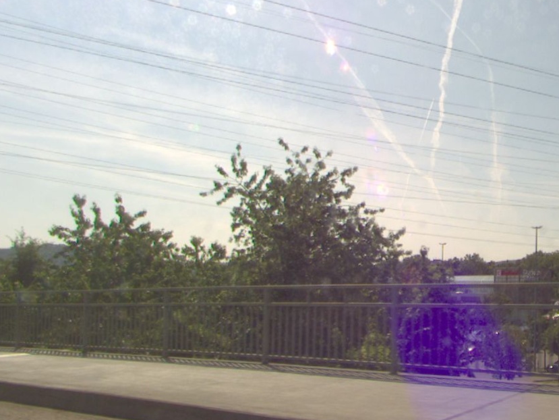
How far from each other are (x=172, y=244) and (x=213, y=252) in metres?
5.67

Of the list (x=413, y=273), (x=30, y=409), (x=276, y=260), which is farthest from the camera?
(x=413, y=273)

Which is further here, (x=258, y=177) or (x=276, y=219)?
(x=258, y=177)

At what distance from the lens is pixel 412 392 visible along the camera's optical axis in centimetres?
752

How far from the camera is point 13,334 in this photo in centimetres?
1623

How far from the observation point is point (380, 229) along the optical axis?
20.8 meters

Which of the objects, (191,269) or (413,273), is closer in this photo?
(413,273)

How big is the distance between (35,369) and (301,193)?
9.49 metres

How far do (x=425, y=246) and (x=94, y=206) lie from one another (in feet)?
38.6

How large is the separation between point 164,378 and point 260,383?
1594 millimetres

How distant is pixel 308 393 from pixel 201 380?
1.92 m

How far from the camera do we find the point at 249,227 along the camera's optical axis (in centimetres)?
1899

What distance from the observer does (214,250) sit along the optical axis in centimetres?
3197

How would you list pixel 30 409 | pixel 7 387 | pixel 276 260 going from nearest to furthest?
pixel 30 409
pixel 7 387
pixel 276 260

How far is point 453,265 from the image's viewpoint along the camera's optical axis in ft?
69.3

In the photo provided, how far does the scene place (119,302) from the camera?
1662 cm

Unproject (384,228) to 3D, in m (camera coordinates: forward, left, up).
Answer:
(23.74, -3.75, -0.60)

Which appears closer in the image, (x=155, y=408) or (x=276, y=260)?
(x=155, y=408)

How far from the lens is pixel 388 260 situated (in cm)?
2427

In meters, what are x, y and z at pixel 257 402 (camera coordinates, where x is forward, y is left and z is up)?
(7.22, 0.24, -2.00)

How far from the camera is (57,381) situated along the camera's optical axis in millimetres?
9710

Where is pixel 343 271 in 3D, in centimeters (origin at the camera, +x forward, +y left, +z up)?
(2067, -198, -184)

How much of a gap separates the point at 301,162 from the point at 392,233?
397cm
